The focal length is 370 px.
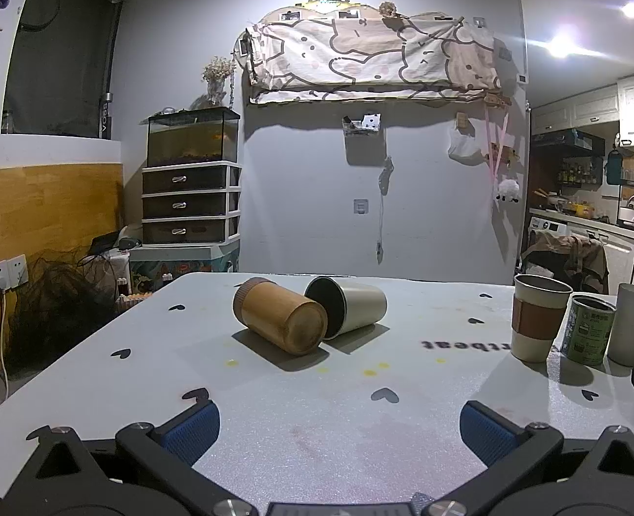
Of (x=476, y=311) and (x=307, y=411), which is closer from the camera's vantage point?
(x=307, y=411)

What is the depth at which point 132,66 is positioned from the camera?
1314 mm

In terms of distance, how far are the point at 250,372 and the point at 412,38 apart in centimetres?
133.9

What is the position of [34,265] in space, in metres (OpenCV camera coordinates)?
(-0.844, -0.019, 0.852)

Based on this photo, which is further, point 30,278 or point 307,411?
point 30,278

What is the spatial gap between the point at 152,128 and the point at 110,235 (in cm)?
44.3

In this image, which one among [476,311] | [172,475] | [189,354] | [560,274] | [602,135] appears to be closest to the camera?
[172,475]

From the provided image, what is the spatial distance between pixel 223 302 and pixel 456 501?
0.599 metres

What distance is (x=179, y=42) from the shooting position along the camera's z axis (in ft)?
4.223

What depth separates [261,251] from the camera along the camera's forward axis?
1.434m

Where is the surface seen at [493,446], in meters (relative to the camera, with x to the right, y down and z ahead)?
(0.060, 0.062, 0.100)

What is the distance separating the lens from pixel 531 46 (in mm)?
1684

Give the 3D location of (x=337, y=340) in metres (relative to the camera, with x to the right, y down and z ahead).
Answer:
(0.027, 0.109, 0.474)

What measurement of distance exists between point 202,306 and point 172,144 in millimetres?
851

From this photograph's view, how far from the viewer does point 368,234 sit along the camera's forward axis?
138.4 cm

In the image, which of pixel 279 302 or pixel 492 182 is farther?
pixel 492 182

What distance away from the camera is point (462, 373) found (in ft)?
1.266

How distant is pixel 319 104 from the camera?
129.7cm

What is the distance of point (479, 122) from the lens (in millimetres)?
1243

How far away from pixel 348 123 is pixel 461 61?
0.510 metres

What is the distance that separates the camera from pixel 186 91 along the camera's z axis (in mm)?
1327

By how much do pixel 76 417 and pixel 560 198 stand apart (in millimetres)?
3568

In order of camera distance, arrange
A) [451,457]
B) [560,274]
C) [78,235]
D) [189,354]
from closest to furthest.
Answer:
[451,457]
[189,354]
[78,235]
[560,274]
